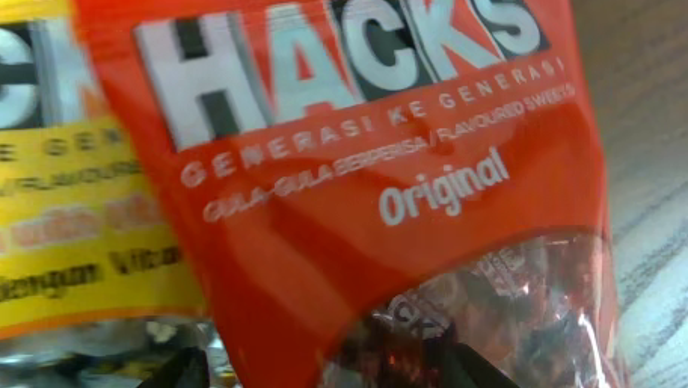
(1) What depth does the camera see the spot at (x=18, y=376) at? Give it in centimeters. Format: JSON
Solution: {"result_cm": 8.0}
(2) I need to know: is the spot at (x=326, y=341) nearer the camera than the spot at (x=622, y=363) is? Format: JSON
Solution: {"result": true}
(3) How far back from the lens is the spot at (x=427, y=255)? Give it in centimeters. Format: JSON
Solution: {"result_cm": 8.6}
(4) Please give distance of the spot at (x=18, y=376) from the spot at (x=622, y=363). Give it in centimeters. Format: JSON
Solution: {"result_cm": 16.7}
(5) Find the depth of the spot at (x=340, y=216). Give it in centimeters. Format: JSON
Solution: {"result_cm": 8.4}
